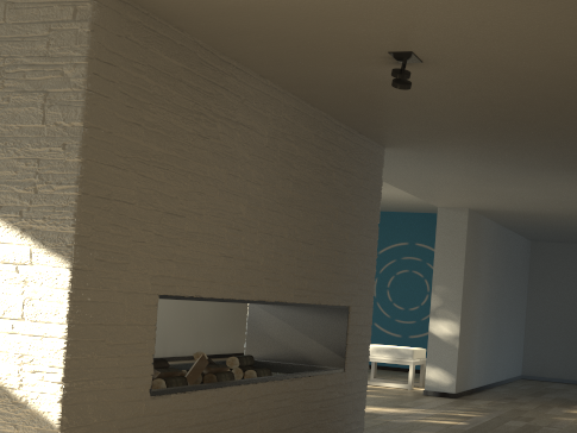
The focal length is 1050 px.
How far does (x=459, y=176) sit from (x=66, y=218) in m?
5.24

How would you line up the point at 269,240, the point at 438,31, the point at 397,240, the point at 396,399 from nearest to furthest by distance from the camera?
the point at 438,31 < the point at 269,240 < the point at 396,399 < the point at 397,240

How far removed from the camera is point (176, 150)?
4280 mm

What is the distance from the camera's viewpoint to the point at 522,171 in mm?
7857

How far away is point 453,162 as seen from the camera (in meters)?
7.60

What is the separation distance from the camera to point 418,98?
5370 millimetres

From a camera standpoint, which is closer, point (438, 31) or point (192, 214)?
point (438, 31)

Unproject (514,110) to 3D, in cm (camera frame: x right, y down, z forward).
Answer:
(115, -54, 551)

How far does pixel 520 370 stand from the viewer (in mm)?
14879

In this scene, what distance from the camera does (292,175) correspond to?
555 centimetres

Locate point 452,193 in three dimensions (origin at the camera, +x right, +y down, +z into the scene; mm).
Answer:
(1474, -203, 9628)

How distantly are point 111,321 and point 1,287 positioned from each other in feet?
1.37

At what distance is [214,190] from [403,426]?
3.91 metres

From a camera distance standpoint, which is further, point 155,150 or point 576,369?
point 576,369

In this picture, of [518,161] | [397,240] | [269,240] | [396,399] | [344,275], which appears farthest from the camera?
[397,240]

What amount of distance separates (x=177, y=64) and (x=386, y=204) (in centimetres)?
959

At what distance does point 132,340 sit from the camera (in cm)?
400

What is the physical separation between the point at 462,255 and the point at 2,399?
778 cm

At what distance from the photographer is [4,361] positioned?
144 inches

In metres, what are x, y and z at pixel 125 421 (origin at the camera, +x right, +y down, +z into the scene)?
(-0.62, 0.78, 3.97)

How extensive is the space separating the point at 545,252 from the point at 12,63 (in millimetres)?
12241

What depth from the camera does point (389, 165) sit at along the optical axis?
8.04 metres

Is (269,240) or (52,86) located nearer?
(52,86)
